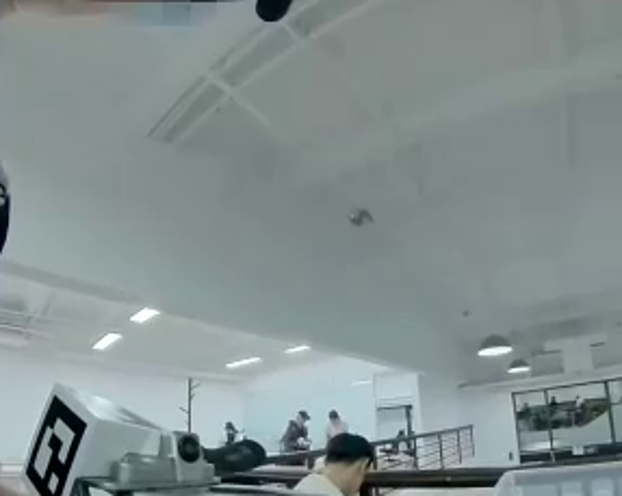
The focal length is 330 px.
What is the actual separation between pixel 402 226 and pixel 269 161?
1.761 metres

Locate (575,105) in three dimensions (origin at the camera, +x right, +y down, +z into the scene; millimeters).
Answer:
(2066, -1408, 2258)

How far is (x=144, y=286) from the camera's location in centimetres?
246.8

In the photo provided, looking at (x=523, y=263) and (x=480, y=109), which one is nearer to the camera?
(x=480, y=109)

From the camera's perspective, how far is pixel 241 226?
3.191m

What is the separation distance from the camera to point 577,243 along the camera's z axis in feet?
12.251

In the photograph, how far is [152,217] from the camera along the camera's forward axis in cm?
262.0

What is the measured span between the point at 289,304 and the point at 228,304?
703 mm

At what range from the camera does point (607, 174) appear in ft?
8.943

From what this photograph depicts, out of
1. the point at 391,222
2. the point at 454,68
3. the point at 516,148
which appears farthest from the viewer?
the point at 391,222

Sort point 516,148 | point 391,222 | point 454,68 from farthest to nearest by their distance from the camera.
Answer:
point 391,222
point 516,148
point 454,68

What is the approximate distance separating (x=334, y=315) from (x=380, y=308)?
0.911 m

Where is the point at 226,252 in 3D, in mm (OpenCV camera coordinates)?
(-740, 23, 3045)

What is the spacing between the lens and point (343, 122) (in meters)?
2.866

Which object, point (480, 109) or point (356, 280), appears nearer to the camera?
point (480, 109)

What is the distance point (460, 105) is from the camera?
8.382ft

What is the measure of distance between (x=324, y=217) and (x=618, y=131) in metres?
3.158

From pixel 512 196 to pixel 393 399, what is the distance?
3.828 m

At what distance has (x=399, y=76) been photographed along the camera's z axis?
2454 mm

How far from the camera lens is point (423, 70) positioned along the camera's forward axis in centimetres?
236.8

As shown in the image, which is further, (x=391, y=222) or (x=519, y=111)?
(x=391, y=222)

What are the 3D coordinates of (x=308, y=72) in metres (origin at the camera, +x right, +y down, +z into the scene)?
(-0.066, -1.283, 2.484)

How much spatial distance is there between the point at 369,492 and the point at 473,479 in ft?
1.700
